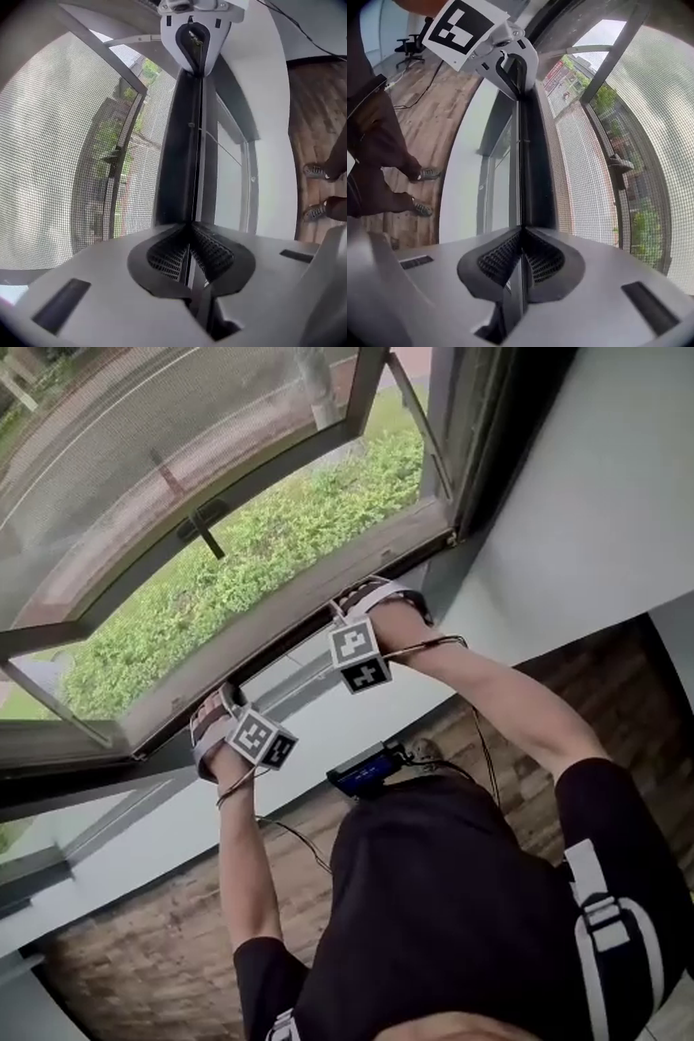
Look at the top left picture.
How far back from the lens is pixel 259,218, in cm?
60.2 cm.
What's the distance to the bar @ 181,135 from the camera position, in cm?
12.1 cm.
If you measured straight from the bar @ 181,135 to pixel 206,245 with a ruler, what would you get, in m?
0.121 m.
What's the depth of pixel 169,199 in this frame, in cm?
11.0 cm.
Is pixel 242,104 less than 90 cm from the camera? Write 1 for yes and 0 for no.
1
